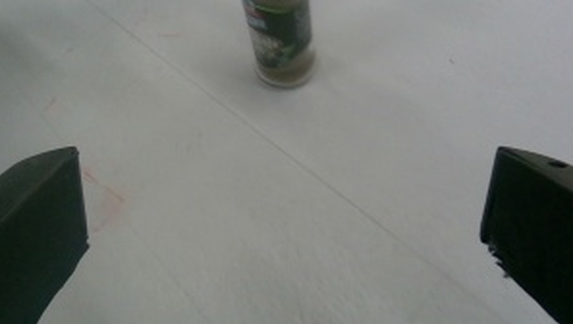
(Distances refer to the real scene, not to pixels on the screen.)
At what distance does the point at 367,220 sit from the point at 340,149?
0.04 m

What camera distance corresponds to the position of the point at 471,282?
0.20 metres

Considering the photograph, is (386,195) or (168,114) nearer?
(386,195)

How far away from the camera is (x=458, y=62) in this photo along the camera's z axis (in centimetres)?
26.7

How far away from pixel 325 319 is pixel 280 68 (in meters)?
0.14

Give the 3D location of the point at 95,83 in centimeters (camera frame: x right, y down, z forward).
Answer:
(-14.1, -5.7, 29.3)

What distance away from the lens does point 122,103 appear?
11.02 inches

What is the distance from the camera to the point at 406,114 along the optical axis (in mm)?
251

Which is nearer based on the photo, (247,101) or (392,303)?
(392,303)

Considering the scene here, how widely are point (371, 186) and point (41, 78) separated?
0.26 metres

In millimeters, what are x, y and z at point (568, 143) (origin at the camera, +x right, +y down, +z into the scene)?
(145, -10, 232)

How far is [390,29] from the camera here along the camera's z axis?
28.8cm

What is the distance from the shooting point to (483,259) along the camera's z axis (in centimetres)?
20.5

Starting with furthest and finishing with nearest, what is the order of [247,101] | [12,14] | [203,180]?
[12,14] → [247,101] → [203,180]

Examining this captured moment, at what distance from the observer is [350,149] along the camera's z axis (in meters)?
0.24

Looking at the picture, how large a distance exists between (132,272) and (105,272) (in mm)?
16

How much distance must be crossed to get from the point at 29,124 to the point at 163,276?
0.16 meters

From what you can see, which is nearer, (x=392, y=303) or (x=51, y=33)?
(x=392, y=303)

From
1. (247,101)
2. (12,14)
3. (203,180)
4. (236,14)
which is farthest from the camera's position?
(12,14)

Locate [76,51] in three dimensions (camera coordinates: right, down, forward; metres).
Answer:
(-0.168, -0.088, 0.314)

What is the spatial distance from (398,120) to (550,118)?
0.258 ft

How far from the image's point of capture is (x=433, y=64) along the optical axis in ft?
0.88

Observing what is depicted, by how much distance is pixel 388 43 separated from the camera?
28.1cm
